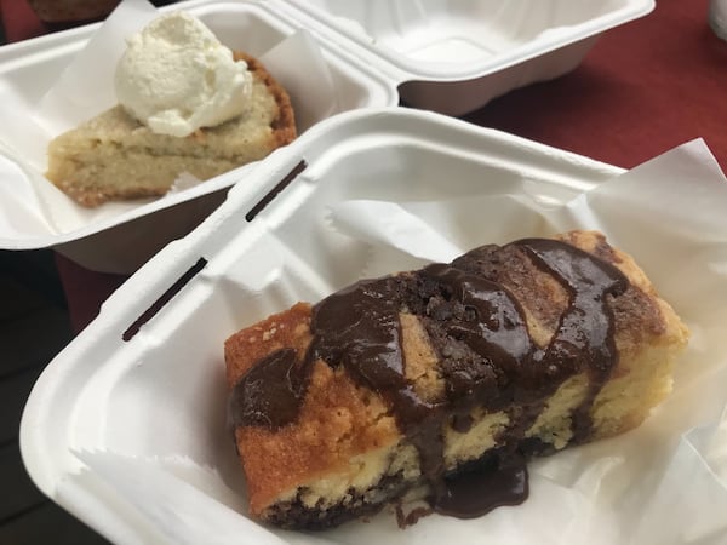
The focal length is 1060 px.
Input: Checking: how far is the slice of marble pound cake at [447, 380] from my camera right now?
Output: 26.1 cm
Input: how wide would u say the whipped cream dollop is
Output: 4.9 cm
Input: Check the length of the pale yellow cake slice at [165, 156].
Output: 9.7 cm
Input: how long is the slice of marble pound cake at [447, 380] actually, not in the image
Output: 11.6 cm
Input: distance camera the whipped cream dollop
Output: 39.0 cm
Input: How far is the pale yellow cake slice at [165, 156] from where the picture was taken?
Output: 40.4 cm
